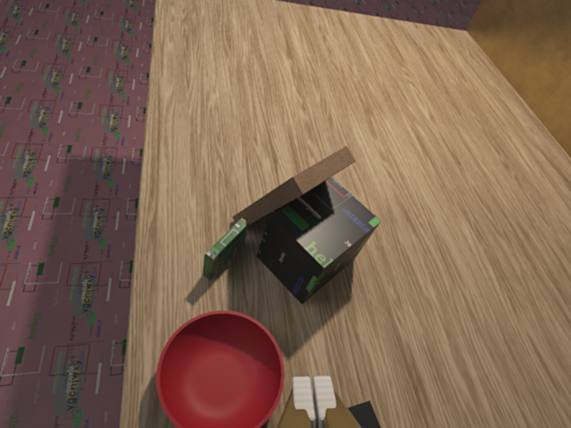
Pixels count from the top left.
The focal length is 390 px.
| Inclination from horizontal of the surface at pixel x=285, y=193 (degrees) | 90 |
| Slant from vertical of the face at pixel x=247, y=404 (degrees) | 60 |
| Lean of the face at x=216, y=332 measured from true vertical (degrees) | 47 |
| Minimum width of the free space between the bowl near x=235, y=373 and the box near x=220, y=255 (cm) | 4.9 |
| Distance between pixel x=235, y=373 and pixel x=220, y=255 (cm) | 11.7 |
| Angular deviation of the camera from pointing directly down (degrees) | 40 |
